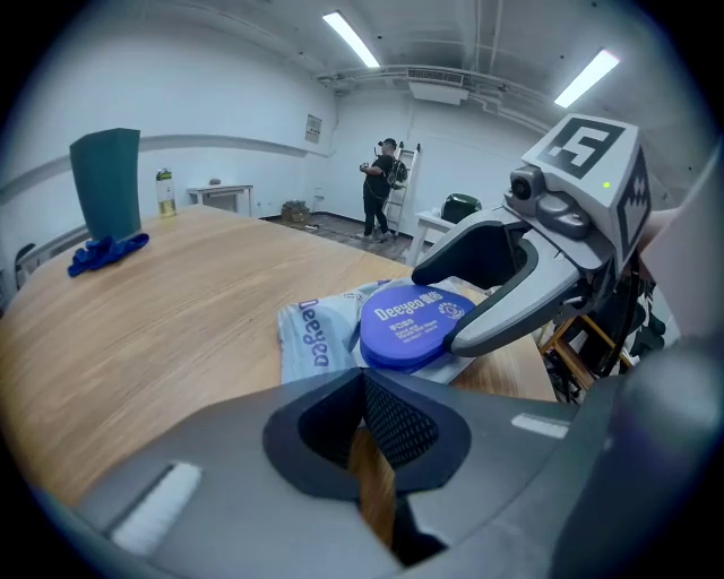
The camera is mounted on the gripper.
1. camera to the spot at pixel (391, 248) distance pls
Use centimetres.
Approx. 275.9 centimetres.
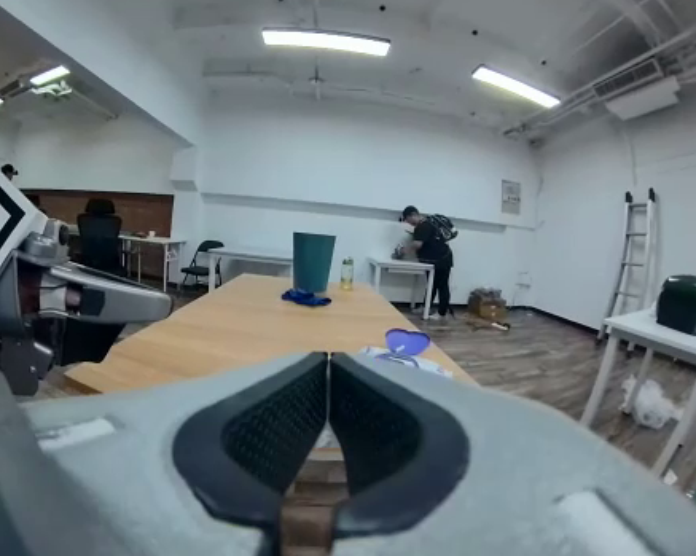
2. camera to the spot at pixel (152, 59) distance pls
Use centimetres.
Approx. 130.1 centimetres.
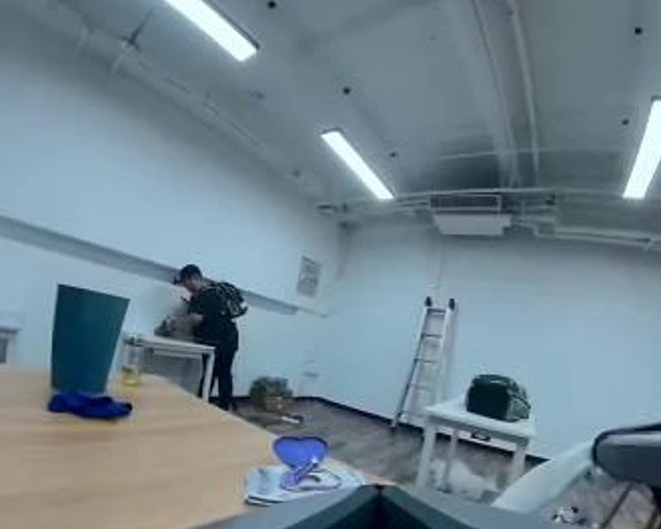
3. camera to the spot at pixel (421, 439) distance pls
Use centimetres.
Approx. 316.4 centimetres.
